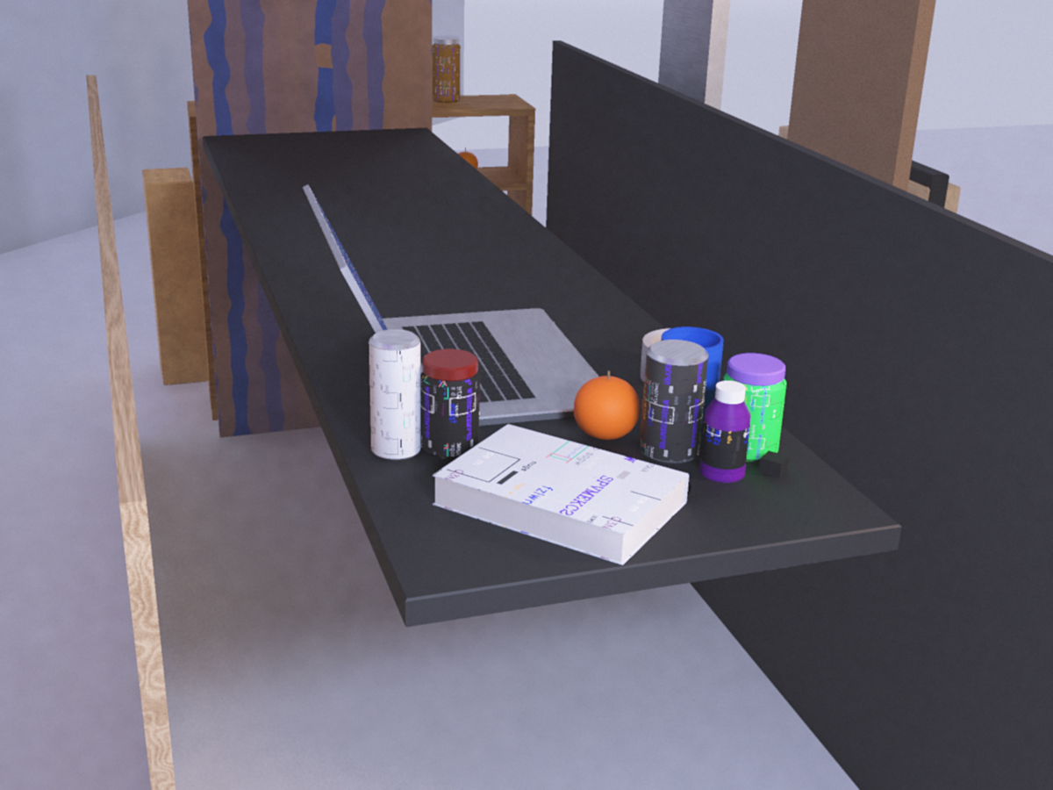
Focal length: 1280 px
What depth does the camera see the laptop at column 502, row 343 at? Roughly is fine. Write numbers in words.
One hundred sixty-six centimetres
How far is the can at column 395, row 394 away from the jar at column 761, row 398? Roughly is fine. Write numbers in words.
Thirty-nine centimetres
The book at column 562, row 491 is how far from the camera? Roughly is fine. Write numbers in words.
One hundred twenty-five centimetres
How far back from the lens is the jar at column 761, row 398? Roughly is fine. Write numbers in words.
One hundred thirty-six centimetres
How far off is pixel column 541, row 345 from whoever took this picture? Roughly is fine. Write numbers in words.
One hundred sixty-six centimetres
